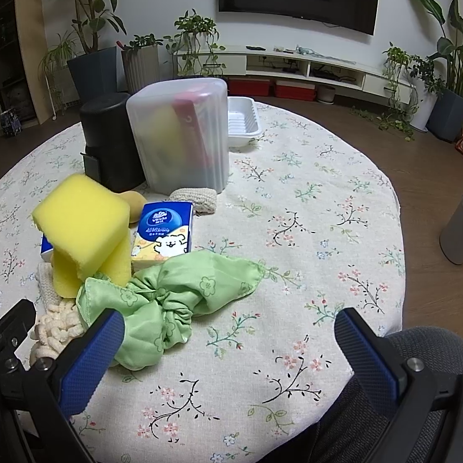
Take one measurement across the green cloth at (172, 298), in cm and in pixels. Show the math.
True size: about 5.9 cm
Opposite edges: (163, 262), (184, 342)
Apparent size = sqrt((184 - 163)^2 + (342 - 262)^2) = 83 px
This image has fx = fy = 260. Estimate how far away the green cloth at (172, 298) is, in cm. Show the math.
Distance = focal length * true size / apparent size = 260 * 5.9 / 83 = 18.5 cm
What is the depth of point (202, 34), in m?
1.418
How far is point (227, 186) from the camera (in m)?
0.315
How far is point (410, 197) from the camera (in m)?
1.096
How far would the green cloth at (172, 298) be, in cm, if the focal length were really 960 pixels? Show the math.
Distance = focal length * true size / apparent size = 960 * 5.9 / 83 = 68.2 cm
